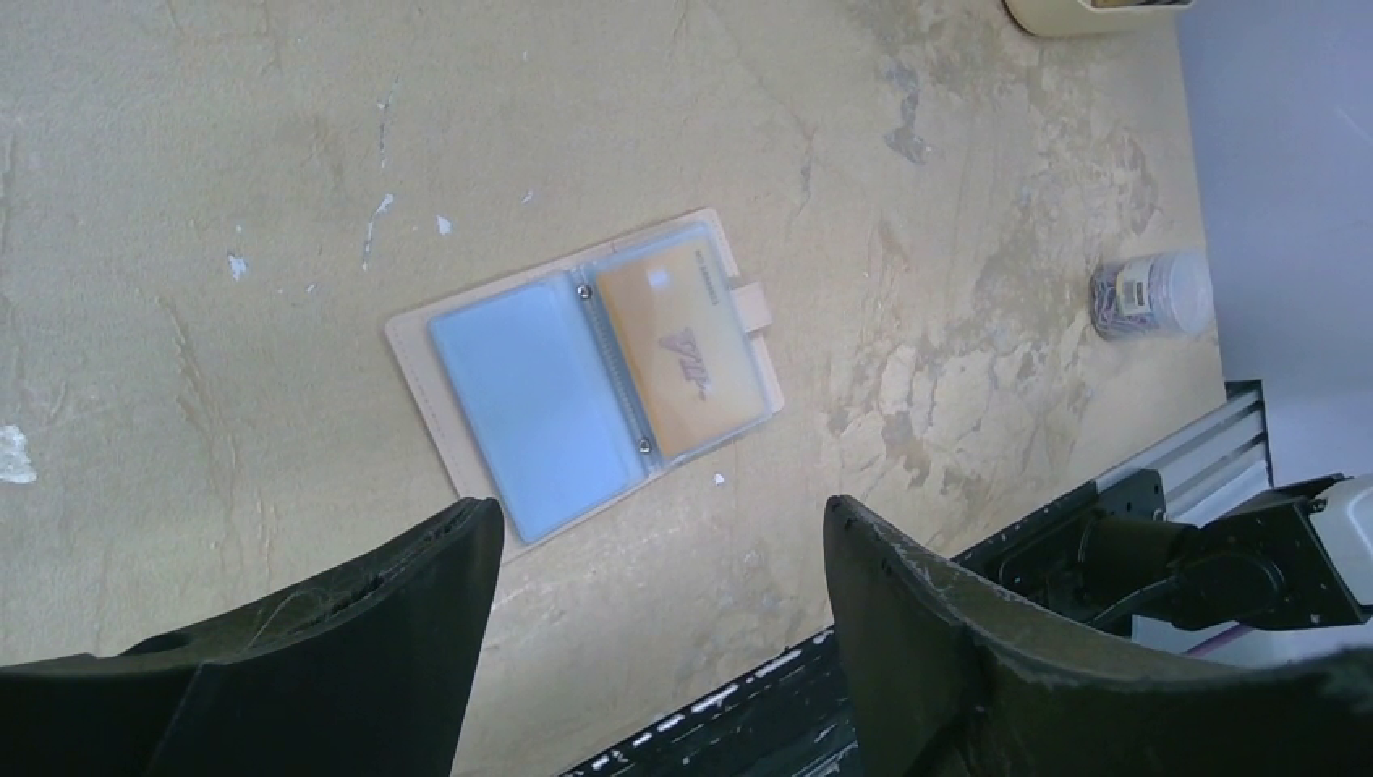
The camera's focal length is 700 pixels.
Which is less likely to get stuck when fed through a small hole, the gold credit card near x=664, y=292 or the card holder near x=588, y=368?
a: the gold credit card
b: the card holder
a
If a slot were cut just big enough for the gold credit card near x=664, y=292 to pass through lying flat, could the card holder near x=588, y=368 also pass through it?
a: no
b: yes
a
